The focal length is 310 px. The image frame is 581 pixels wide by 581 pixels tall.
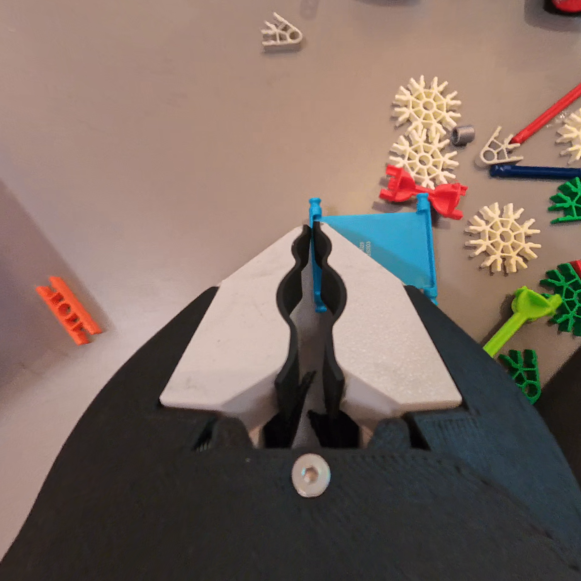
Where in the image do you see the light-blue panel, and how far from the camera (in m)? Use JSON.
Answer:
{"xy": [388, 245], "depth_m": 0.147}

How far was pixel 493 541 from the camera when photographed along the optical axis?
44 mm

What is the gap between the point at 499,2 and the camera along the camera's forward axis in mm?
165

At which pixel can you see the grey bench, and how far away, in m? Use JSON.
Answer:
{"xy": [143, 89], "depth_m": 0.177}

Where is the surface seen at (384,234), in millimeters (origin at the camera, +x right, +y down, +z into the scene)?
(47, -29, 147)

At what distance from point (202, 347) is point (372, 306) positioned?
0.05m

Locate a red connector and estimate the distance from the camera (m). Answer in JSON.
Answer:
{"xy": [422, 191], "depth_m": 0.150}

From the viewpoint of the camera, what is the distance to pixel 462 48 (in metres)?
0.17

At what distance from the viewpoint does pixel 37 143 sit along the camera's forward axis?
0.18 metres

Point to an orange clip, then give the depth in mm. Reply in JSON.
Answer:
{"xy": [67, 310], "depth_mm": 173}

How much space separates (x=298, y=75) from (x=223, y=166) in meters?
0.07

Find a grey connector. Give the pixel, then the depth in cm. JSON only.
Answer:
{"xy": [282, 34], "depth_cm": 17.0}

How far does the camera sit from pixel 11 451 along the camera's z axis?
17.0 cm

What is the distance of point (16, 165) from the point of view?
179mm

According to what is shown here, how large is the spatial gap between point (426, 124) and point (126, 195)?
17.2 centimetres

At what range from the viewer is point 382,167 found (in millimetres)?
165

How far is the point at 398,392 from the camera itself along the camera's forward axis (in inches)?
2.61

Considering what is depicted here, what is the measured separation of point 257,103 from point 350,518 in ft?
0.63

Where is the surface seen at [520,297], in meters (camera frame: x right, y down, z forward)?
(0.114, 0.002, 0.146)
